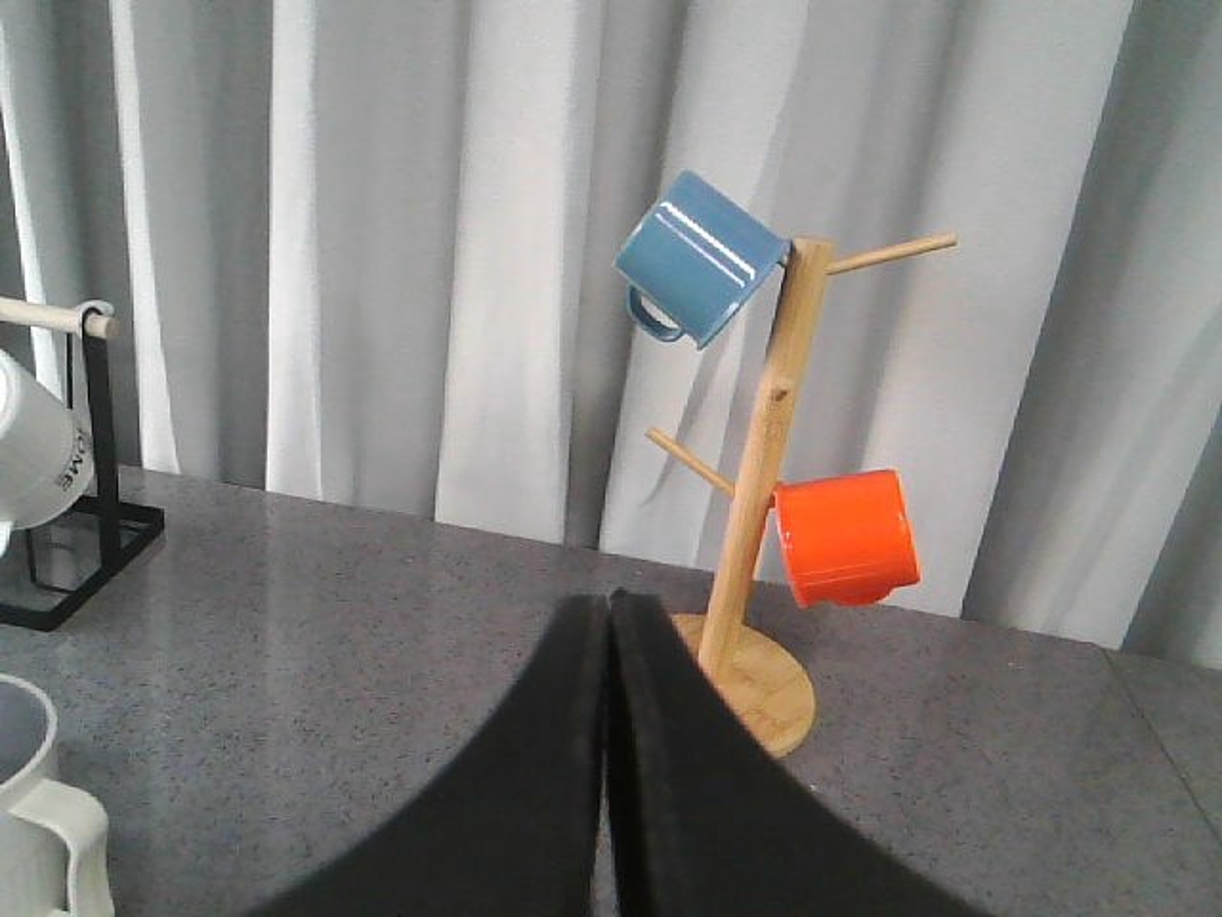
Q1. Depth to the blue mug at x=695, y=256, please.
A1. 47.1 cm

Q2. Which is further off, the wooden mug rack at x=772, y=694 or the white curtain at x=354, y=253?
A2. the white curtain

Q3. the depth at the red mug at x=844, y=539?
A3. 51.2 cm

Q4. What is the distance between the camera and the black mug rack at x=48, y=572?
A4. 60.5 cm

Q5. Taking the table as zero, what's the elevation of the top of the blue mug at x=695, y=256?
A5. 30.1 cm

